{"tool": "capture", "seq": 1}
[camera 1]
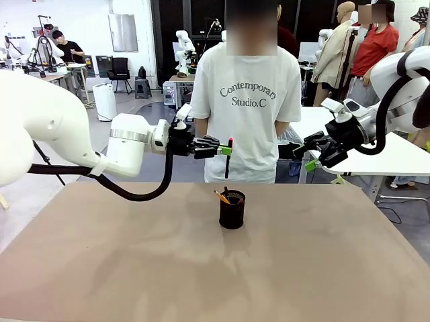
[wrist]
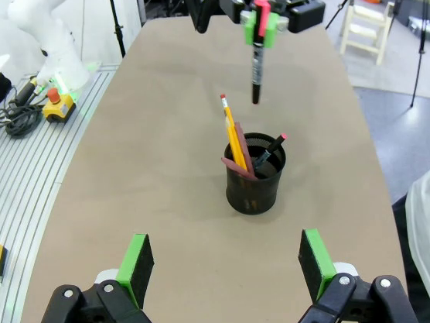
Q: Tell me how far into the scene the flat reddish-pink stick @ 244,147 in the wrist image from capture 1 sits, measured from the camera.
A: 37.1 cm
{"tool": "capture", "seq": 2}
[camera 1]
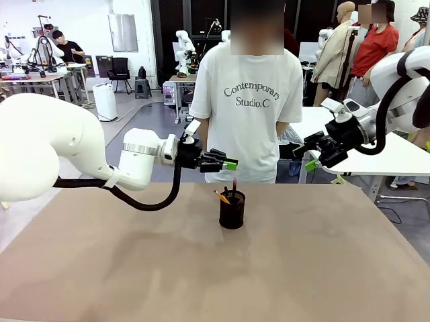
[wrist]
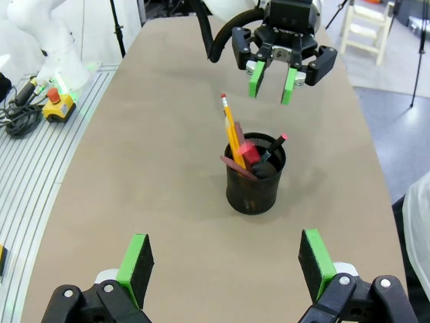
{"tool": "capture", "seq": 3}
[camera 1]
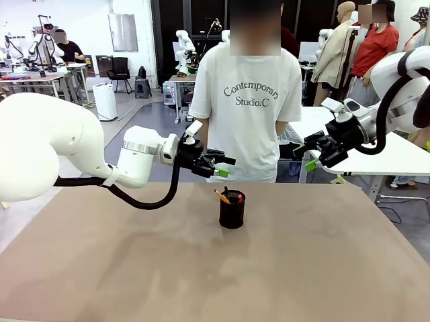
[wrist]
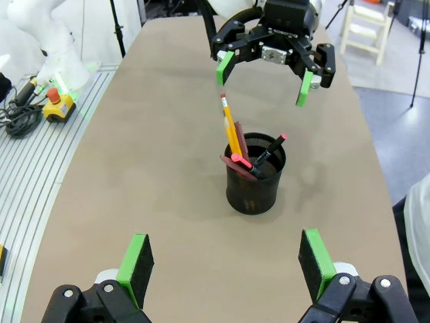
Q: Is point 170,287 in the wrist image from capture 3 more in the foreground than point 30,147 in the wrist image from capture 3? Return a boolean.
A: true
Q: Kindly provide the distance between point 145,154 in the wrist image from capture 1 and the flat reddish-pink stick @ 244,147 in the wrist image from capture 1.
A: 22.1 cm
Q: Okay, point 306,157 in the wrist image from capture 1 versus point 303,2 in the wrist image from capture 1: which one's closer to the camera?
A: point 303,2 in the wrist image from capture 1
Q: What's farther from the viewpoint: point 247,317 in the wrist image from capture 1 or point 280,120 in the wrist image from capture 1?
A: point 280,120 in the wrist image from capture 1
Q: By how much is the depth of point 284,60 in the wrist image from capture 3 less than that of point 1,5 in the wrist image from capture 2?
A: 98.7 cm
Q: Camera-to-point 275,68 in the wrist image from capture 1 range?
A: 66.7 cm
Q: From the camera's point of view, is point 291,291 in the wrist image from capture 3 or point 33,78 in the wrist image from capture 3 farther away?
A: point 33,78 in the wrist image from capture 3
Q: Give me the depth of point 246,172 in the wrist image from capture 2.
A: 35.9 cm
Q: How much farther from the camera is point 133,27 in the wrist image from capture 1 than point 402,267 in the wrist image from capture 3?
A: 154.2 cm
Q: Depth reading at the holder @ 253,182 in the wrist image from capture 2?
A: 35.7 cm
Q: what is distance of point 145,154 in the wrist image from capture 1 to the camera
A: 51.5 cm
